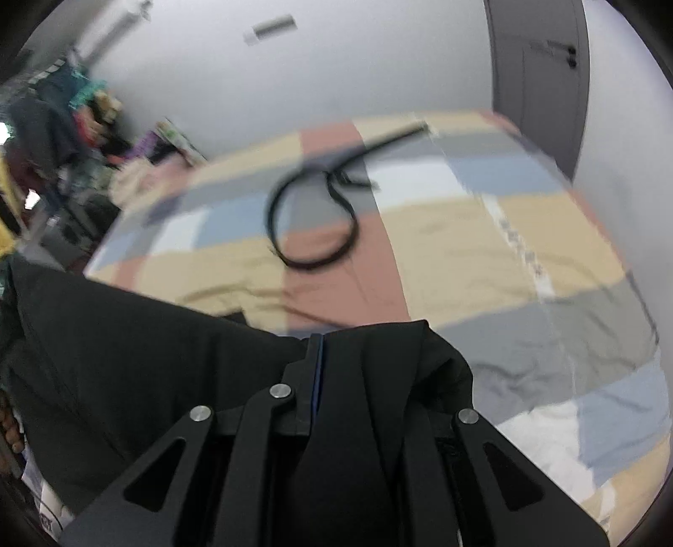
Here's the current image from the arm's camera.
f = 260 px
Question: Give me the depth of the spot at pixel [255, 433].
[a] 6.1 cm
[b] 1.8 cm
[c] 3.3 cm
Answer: a

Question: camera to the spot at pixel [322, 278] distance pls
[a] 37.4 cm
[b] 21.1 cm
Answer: a

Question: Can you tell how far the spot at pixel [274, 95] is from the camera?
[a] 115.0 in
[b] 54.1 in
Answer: b

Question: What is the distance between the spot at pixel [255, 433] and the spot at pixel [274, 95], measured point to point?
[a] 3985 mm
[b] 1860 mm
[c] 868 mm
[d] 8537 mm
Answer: b

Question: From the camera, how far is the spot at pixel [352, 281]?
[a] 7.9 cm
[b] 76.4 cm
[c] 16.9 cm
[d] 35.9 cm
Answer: d

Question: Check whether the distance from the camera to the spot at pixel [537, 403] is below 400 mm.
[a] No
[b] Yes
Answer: b

